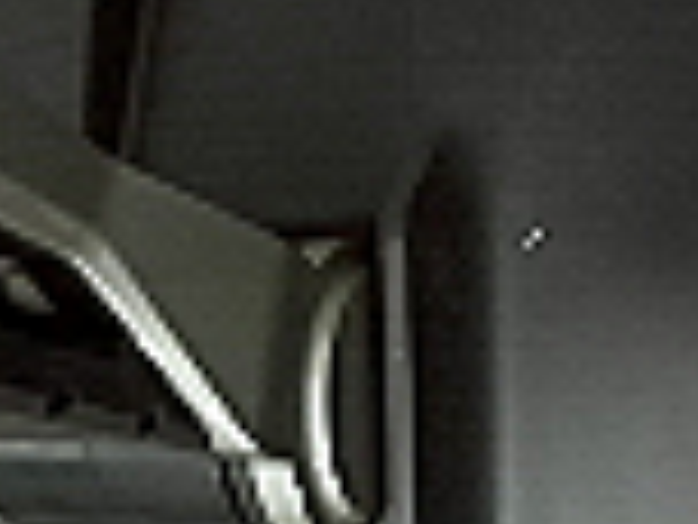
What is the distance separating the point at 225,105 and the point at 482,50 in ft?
0.53

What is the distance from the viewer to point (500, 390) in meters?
0.34

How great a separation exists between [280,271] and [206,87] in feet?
0.68

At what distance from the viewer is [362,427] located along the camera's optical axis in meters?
0.32

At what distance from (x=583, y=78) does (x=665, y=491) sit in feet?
0.58

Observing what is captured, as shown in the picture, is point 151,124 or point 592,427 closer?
point 592,427

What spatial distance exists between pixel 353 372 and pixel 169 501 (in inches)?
3.17

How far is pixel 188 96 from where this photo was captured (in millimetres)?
478

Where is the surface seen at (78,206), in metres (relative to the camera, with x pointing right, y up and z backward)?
(-0.071, 0.015, -0.241)

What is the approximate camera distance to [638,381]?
12.66 inches

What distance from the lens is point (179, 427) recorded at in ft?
0.95

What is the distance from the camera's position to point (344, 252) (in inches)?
12.88

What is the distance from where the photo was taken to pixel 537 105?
349 millimetres

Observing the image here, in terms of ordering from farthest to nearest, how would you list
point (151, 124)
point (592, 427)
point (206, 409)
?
point (151, 124) → point (592, 427) → point (206, 409)

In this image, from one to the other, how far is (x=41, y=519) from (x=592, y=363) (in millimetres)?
229

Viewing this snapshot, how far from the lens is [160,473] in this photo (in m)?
0.32

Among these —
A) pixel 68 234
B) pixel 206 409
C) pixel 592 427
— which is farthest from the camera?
pixel 592 427

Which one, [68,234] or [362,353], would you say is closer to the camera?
[68,234]

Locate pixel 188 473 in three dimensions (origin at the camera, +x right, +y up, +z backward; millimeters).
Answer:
(-55, -75, -310)

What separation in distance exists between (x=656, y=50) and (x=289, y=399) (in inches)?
8.10

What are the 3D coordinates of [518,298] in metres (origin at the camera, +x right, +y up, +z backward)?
(0.072, -0.016, -0.344)

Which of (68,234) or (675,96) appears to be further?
(675,96)

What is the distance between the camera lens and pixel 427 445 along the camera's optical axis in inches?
13.37
